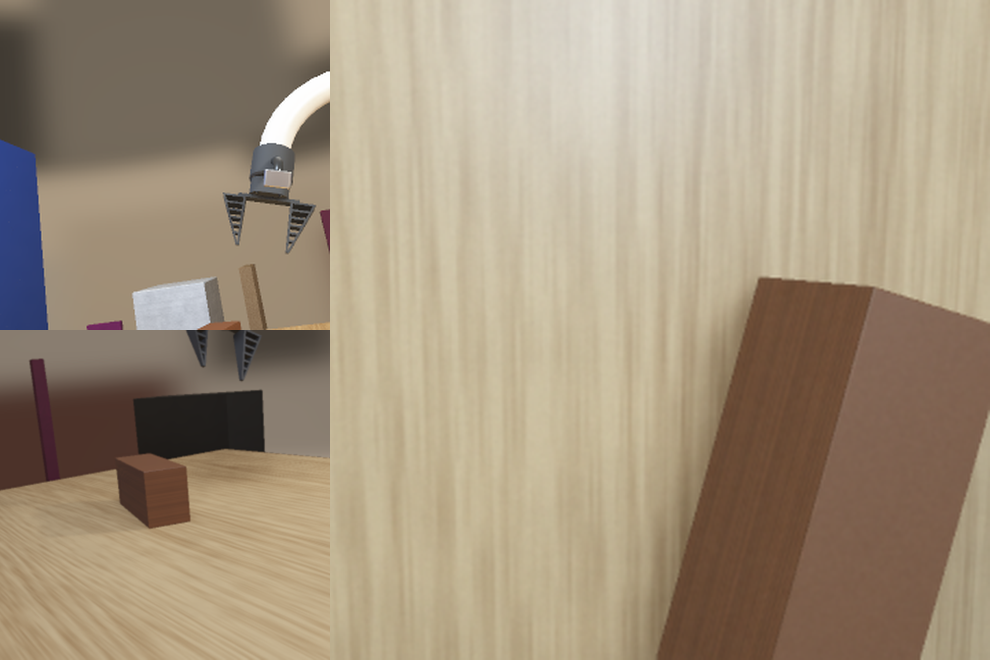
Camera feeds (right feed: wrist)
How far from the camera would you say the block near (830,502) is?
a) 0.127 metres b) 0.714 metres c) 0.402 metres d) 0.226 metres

d)

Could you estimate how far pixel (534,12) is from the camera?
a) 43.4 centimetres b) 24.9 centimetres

b)

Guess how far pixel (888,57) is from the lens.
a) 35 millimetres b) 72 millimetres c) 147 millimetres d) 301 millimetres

d)

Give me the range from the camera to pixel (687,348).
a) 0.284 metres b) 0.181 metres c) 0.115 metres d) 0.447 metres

a)

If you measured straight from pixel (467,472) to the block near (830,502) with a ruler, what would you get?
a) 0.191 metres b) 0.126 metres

b)

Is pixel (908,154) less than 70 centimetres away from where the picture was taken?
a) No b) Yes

b)

